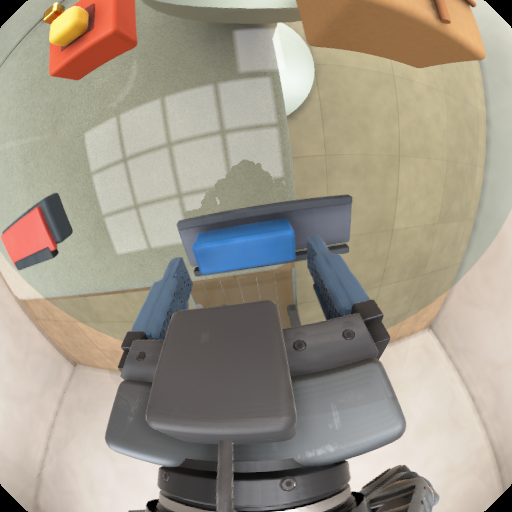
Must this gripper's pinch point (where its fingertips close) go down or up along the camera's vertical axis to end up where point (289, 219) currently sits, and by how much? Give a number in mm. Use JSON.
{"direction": "up", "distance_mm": 40}

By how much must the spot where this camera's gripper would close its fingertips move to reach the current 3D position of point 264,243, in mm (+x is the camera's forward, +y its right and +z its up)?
(16, 15, 15)

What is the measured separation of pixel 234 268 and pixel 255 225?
44 mm

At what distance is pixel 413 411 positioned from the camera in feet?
3.56

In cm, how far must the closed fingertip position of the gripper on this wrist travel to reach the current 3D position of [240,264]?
2.6

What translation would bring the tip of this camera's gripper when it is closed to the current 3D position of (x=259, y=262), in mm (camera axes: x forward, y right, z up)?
(25, 11, -1)

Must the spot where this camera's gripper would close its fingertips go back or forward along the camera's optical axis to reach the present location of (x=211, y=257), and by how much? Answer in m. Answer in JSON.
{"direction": "forward", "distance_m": 0.020}

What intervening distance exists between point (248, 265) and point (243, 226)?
0.04 meters

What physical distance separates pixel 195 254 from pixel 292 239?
8.5 cm

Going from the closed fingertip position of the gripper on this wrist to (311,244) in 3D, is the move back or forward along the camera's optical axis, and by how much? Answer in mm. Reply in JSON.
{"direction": "back", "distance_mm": 20}

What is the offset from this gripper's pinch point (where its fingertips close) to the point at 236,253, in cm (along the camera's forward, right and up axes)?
(1.9, -0.9, 0.7)

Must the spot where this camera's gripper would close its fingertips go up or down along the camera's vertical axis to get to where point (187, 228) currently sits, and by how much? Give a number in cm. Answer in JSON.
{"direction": "up", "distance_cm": 3.0}

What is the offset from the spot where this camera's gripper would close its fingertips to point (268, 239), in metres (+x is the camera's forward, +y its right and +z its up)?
(0.014, 0.018, 0.018)

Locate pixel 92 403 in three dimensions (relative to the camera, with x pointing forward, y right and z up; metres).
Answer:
(1.459, -1.957, -1.766)

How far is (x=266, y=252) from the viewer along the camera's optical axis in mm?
178

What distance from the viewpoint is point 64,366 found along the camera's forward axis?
5.553 ft

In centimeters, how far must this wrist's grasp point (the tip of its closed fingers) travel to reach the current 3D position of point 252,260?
2.4

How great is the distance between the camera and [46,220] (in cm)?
15.1

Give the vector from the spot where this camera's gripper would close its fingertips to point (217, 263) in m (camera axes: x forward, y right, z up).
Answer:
(0.024, -0.027, -0.002)

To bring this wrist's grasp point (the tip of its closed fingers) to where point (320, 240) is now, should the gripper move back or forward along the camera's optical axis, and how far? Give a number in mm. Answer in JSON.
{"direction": "back", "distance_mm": 19}
